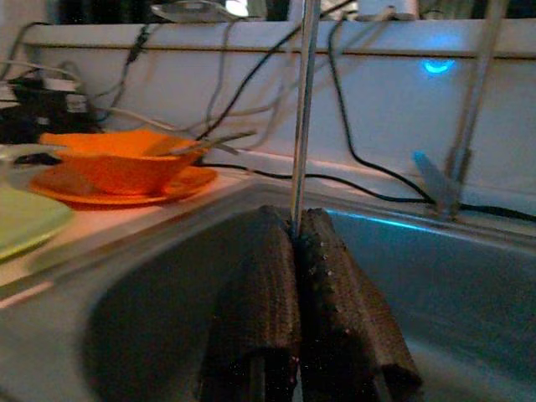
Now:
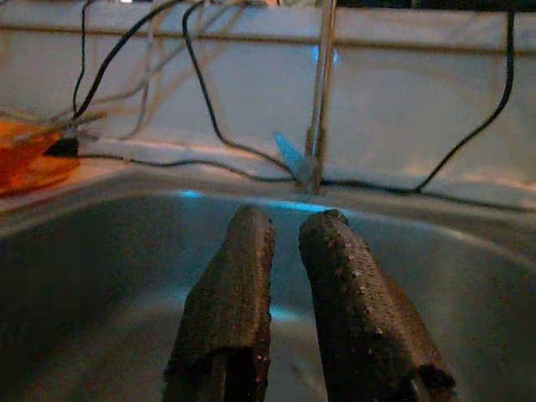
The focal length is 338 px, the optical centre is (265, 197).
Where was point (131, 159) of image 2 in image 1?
[255, 170]
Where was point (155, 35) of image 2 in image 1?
[292, 52]
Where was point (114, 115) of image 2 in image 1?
[242, 127]
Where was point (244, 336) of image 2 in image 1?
on the gripper
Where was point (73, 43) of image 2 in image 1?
[211, 60]
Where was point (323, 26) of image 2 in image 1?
[485, 39]
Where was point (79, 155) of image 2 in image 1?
[204, 163]
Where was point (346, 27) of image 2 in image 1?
[511, 39]
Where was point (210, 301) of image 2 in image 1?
on the gripper
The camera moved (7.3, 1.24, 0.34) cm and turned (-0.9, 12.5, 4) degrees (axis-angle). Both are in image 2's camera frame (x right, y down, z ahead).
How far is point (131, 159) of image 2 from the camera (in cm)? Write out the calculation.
Same point in image 1: (255, 170)
Lens distortion: small
With the camera's turn undone = (255, 170) rotated by (0.9, -12.5, -4) degrees = (177, 167)
Shift in x = 177 − 131 = 46 px
Pixels from centre = 177 − 265 = -88 px
Depth = (focal length × move right − pixels from centre × move ahead) ÷ shift = (338 × 7.3 − (-88) × 0.34) ÷ 46 = (2467.4 − (-29.92)) ÷ 46 = 2497.32 ÷ 46 = 54.3 cm
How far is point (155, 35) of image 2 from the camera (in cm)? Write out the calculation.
Same point in image 1: (292, 52)
Lens distortion: small
With the camera's turn undone = (292, 52) rotated by (0.9, -12.5, -4) degrees = (207, 45)
Shift in x = 207 − 155 = 52 px
Pixels from centre = 207 − 265 = -58 px
Depth = (focal length × move right − pixels from centre × move ahead) ÷ shift = (338 × 7.3 − (-58) × 0.34) ÷ 52 = (2467.4 − (-19.72)) ÷ 52 = 2487.12 ÷ 52 = 47.8 cm
